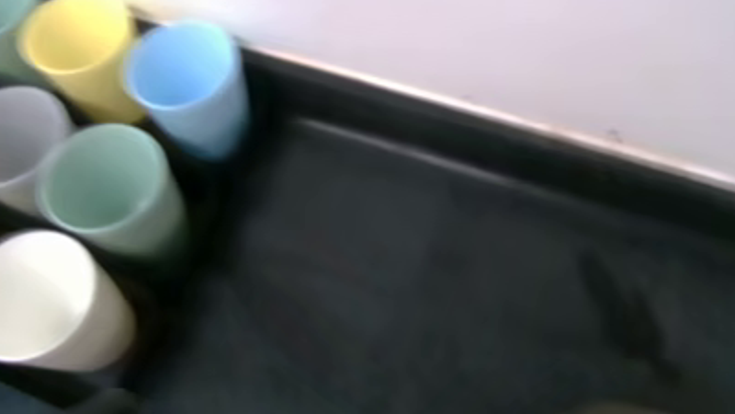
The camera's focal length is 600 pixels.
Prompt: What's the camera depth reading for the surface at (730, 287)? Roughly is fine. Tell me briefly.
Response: Somewhere near 410 mm.

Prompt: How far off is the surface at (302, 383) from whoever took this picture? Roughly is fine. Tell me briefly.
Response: Maybe 399 mm.

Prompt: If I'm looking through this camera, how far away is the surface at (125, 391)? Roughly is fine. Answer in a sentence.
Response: The camera is 396 mm from the surface at (125, 391).

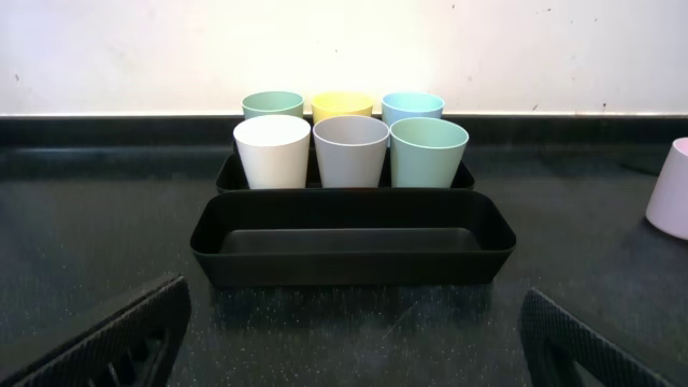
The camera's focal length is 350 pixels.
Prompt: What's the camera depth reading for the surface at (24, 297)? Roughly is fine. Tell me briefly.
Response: Somewhere near 281 mm.

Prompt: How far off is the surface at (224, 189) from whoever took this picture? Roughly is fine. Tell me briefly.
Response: Maybe 358 mm.

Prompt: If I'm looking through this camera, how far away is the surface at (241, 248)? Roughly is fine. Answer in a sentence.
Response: The camera is 329 mm from the surface at (241, 248).

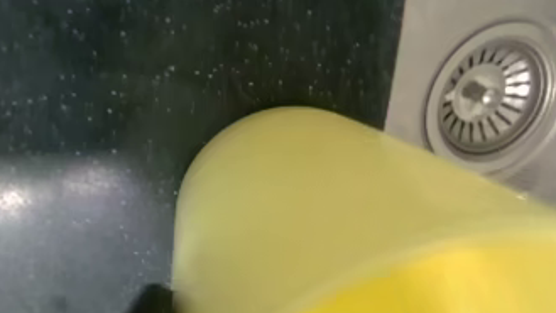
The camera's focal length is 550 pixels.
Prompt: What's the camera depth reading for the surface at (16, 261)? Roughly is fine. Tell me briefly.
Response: Somewhere near 132 mm.

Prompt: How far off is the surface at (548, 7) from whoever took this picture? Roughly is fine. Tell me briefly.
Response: Maybe 168 mm.

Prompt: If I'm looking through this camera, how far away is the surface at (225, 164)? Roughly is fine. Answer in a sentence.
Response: The camera is 122 mm from the surface at (225, 164).

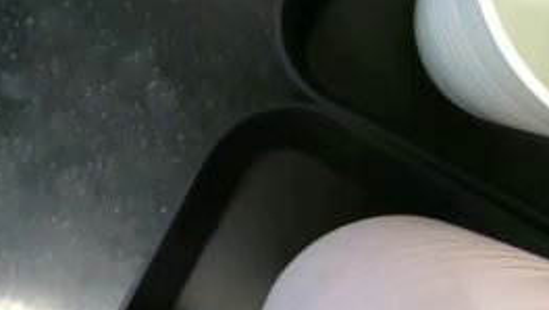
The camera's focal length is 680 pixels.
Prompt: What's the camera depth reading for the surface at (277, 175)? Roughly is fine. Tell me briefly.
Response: Somewhere near 191 mm.

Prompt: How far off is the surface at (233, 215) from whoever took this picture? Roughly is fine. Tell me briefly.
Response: Maybe 191 mm.

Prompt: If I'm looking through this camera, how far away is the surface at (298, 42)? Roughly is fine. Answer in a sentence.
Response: The camera is 192 mm from the surface at (298, 42).

